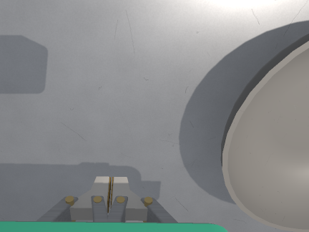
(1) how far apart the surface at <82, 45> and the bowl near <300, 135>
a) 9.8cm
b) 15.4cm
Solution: b)
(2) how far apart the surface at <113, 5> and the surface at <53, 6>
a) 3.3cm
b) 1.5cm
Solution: a)
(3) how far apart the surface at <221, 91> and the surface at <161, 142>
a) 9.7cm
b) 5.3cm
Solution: b)
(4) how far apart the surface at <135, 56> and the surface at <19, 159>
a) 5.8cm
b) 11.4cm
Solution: b)
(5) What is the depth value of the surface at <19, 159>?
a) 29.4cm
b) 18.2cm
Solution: b)
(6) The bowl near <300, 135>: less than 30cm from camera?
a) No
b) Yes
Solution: b)
